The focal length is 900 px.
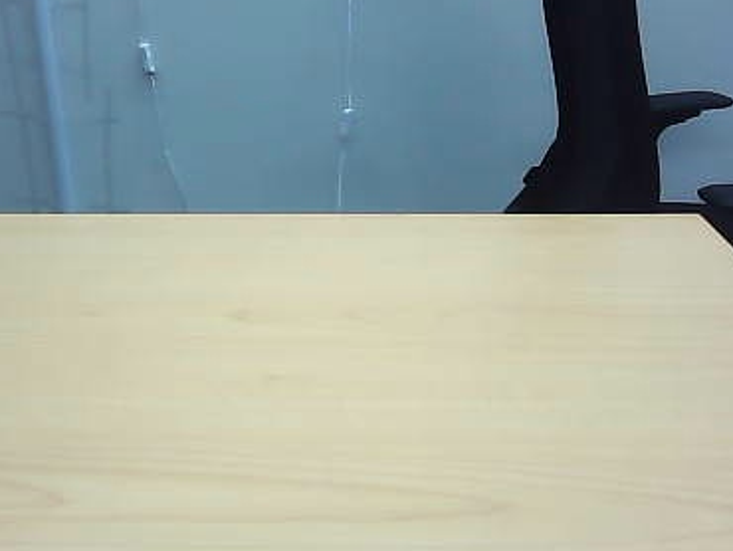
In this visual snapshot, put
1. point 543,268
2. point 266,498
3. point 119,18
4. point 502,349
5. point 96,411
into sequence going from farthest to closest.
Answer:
point 119,18, point 543,268, point 502,349, point 96,411, point 266,498

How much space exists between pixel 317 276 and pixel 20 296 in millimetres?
198

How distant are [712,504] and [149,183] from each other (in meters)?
1.65

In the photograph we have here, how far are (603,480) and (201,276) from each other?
313 millimetres

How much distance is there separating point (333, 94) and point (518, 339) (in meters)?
1.36

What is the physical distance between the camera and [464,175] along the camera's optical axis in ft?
6.20

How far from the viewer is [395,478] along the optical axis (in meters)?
0.41

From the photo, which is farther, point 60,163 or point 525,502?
point 60,163

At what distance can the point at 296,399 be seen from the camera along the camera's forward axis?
0.47m

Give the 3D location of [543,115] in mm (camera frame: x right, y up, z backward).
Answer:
(355, 321, -1841)

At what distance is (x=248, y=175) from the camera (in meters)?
1.89

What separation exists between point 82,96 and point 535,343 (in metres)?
1.52

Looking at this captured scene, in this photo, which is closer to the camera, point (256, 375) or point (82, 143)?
point (256, 375)

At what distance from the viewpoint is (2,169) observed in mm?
1883

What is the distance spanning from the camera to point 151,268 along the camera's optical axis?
0.63 m

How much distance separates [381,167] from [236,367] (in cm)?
141.3

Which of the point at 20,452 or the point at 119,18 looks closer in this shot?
the point at 20,452

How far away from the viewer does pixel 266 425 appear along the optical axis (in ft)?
1.47

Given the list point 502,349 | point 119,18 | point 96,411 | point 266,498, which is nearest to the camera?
point 266,498

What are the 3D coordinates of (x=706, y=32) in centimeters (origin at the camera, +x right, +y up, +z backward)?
(64.3, 46.1, -176.4)

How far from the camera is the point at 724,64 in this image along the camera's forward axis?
1790 mm

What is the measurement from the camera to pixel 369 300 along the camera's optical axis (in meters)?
0.58

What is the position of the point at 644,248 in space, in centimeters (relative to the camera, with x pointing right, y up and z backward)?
(20.1, 1.9, -66.6)
